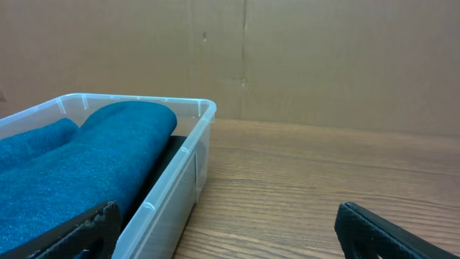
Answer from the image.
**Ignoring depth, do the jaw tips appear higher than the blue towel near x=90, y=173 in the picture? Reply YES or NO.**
NO.

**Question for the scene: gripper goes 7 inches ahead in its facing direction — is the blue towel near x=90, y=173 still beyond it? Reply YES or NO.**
NO

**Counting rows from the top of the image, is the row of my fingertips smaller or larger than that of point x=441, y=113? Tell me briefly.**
The row number is larger for the fingertips.

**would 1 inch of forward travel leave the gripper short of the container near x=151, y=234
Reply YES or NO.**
YES

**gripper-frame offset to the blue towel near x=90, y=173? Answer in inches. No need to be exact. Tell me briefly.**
You'd move 5 inches left, 2 inches down and 4 inches forward.

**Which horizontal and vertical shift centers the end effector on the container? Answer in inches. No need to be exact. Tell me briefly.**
Adjust 2 inches left and 3 inches down.

